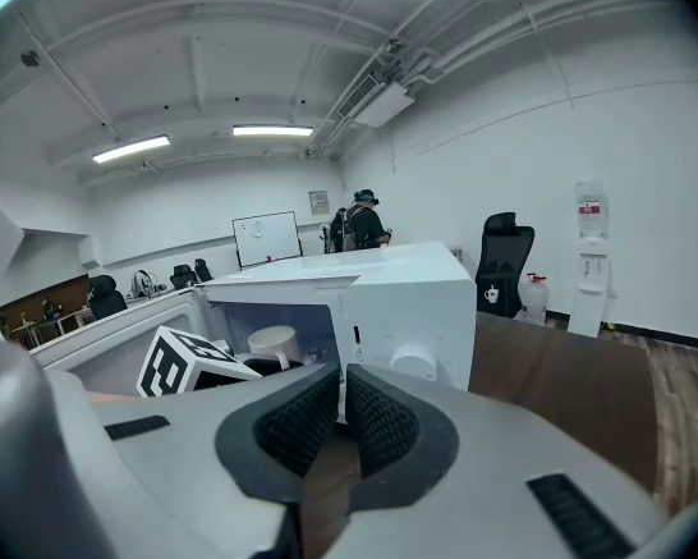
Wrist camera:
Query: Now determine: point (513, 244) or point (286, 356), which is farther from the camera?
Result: Between point (513, 244) and point (286, 356), the one lying at greater depth is point (513, 244).
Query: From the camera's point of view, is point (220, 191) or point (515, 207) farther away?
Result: Comparing how far point (515, 207) and point (220, 191) are from the camera, the farther is point (220, 191).
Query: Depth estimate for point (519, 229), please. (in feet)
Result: The estimated depth of point (519, 229) from the camera is 3.6 feet.
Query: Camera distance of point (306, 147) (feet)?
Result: The estimated depth of point (306, 147) from the camera is 10.8 feet.
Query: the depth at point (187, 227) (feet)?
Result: The distance between the lens and point (187, 227) is 9.8 feet.
